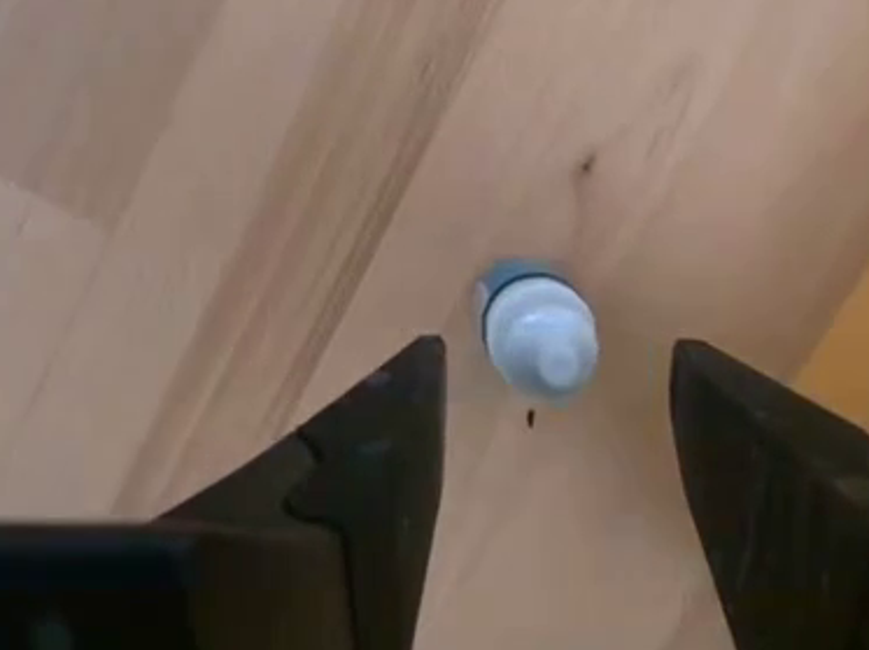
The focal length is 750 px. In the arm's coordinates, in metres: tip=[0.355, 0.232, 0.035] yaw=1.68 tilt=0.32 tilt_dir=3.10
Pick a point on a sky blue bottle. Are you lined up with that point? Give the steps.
Sky blue bottle: pixel (537, 329)
Spot straight below the gripper: (568, 391)
Error right in the image: about -0.004 m
Error up in the image: about 0.009 m
Image right, in the arm's axes = (cos(yaw), sin(yaw)) = (cos(1.68), sin(1.68)) = (-0.109, 0.994)
Image up, in the arm's axes = (-sin(yaw), cos(yaw)) = (-0.994, -0.109)
Move = error right * image right + error up * image up = -0.004 * (-0.109, 0.994) + 0.009 * (-0.994, -0.109) = (-0.009, -0.005) m
Target = tip + move = (0.355, 0.232) + (-0.009, -0.005) = (0.346, 0.227) m
Length of the move = sqrt((-0.009)^2 + (-0.005)^2) = 0.010 m
Lined up (within 0.02 m)? 0.010 < 0.02, so yes
